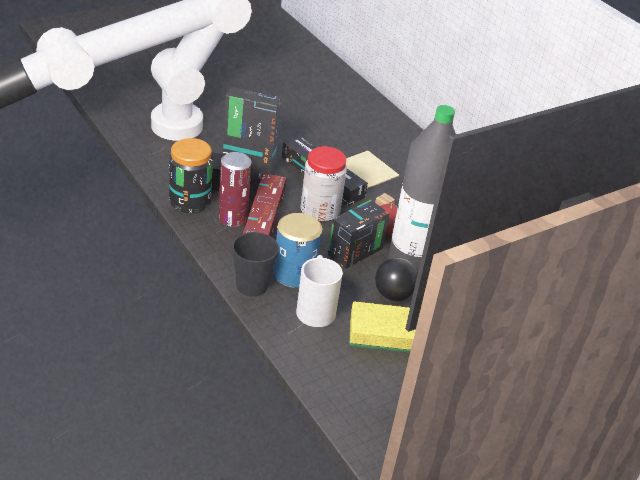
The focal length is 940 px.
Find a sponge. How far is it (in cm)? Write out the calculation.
Position in the image: (380, 327)
Endpoints: (380, 348), (384, 305)
Apparent size = √((384 − 380)² + (348 − 305)²) = 43 px
Real size ≈ 7.4 cm
Depth = focal length × real size / apparent size = 940 × 7.4 / 43 = 161.8 cm
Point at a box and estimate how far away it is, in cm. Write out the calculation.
Position in the image: (252, 128)
Endpoints: (224, 131), (277, 136)
Apparent size = √((277 − 224)² + (136 − 131)²) = 53 px
Real size ≈ 10.2 cm
Depth = focal length × real size / apparent size = 940 × 10.2 / 53 = 180.9 cm
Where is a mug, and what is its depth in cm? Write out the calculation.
Position in the image: (317, 296)
Endpoints: (315, 326), (323, 258)
Apparent size = √((323 − 315)² + (326 − 258)²) = 68 px
Real size ≈ 11.2 cm
Depth = focal length × real size / apparent size = 940 × 11.2 / 68 = 154.8 cm
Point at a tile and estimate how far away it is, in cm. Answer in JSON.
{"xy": [370, 168], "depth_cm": 188.9}
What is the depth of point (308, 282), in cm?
148.0
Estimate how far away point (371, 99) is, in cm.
210.1
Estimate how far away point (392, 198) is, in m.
1.780
